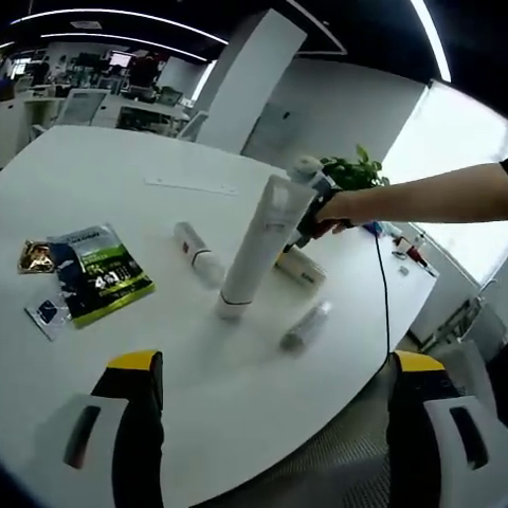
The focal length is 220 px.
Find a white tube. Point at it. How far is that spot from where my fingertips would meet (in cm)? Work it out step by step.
Where the fingertips would meet: pixel (272, 339), depth: about 12.4 cm
White tube: pixel (286, 200), depth: about 20.1 cm
Ahead = object depth - fingertip depth = 20.1 - 12.4 = 7.7 cm
Right of the fingertips: about 1.1 cm
Down from the fingertips: about -9.9 cm
Total distance = sqrt(ahead^2 + right^2 + down^2) = sqrt(7.7^2 + 1.1^2 + (-9.9)^2) = 12.6 cm
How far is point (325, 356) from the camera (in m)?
0.300
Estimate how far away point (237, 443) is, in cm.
15.1
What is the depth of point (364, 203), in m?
0.316
